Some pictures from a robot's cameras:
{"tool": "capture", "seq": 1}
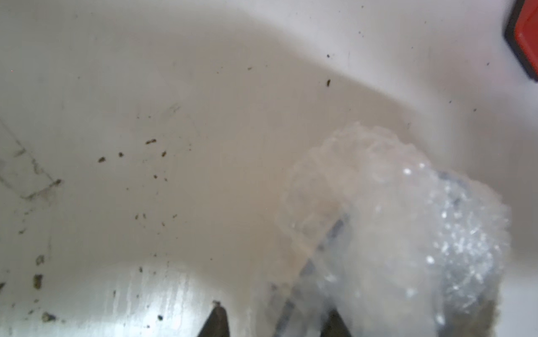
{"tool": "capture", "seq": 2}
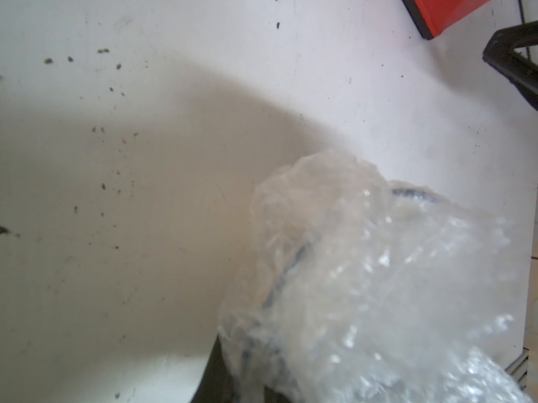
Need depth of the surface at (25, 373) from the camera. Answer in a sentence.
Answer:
It's about 7.2 cm away.
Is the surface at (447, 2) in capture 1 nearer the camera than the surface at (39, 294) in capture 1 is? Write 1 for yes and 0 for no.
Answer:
0
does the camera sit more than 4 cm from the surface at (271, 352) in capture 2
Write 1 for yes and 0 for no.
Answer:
1
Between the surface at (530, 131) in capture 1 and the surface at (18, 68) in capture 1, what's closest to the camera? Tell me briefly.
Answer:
The surface at (18, 68) in capture 1, I think.
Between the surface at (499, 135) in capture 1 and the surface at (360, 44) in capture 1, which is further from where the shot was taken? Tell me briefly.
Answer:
The surface at (499, 135) in capture 1, by depth.
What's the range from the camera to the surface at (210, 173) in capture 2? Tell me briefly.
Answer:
Roughly 10.4 cm.
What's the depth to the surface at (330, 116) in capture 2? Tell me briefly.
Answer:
Around 14.8 cm.
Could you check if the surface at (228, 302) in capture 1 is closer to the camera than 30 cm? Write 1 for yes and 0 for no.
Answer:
1
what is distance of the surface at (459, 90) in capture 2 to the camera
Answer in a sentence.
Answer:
It's roughly 25.8 cm from the lens.
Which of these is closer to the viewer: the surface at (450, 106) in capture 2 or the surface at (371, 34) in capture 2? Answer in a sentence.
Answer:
I'd say the surface at (371, 34) in capture 2.
